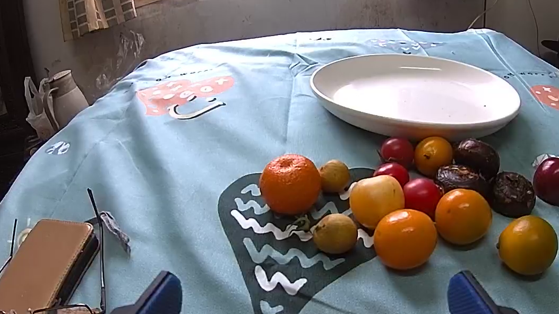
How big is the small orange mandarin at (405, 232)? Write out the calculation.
Real size ≈ 3.6 cm
Endpoints: (405, 209), (405, 269)
Size in the image = 269 − 209 = 60 px
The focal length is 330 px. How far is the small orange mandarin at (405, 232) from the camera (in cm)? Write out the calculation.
Distance = focal length × real size / size in the image = 330 × 3.6 / 60 = 19.8 cm
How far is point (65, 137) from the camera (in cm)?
36.5
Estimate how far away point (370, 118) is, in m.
0.284
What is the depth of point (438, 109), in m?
0.358
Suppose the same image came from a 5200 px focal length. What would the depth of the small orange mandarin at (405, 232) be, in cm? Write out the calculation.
Distance = focal length × real size / size in the image = 5200 × 3.6 / 60 = 312.0 cm
